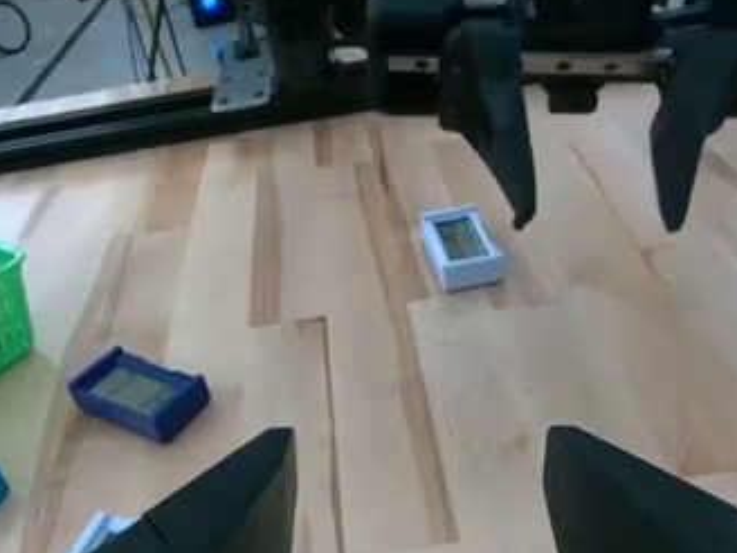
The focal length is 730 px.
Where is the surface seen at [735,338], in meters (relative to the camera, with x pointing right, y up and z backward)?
(0.170, -0.029, -0.337)

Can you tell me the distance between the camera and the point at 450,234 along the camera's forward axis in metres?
0.423

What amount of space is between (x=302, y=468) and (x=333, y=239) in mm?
188

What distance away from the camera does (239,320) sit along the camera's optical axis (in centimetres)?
40.2

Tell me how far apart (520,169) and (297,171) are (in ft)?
0.983

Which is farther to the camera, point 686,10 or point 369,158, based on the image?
point 686,10

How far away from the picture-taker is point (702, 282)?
37.5 cm

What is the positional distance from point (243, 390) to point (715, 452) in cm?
21.0

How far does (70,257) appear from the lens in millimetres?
488

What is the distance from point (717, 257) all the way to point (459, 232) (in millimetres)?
139

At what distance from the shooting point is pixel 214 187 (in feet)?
1.784

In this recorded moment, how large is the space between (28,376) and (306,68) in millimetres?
348

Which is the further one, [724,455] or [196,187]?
[196,187]

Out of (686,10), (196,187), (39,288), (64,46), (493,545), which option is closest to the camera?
(493,545)

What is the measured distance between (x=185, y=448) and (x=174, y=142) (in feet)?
1.200

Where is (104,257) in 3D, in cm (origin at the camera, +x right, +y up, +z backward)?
(-17.6, 1.2, -48.2)

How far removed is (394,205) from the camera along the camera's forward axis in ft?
1.589

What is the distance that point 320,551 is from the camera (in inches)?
10.60

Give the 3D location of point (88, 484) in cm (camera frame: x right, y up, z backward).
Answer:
(-12.4, -9.2, -31.4)

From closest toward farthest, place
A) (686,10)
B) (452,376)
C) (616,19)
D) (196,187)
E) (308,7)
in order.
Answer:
(616,19) < (452,376) < (196,187) < (308,7) < (686,10)

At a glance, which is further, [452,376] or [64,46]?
[64,46]

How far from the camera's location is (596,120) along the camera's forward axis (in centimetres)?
55.2

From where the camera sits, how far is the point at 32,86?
351.6 centimetres
